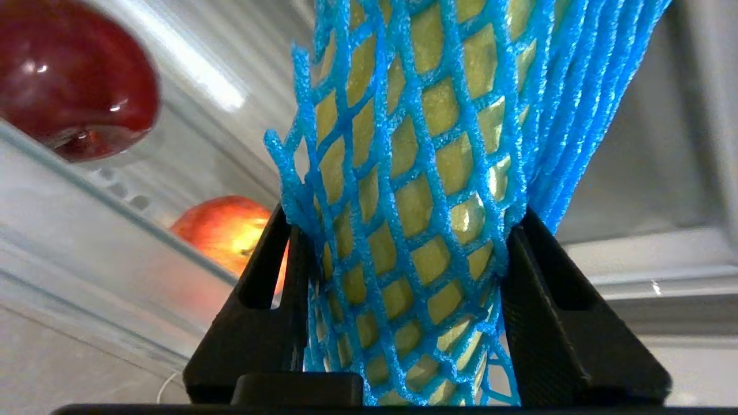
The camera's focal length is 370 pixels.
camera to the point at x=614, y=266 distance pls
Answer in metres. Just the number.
0.310
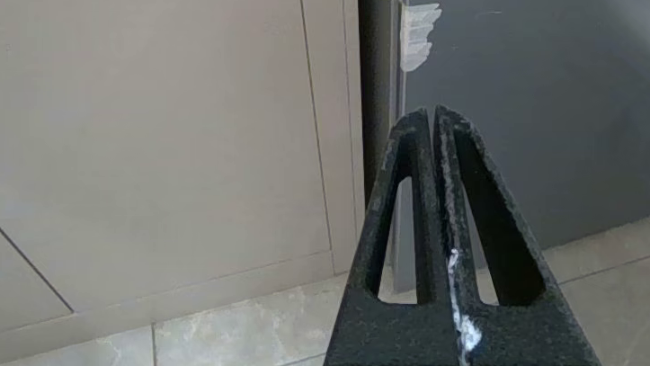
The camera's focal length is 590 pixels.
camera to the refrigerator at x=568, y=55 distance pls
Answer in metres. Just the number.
0.759
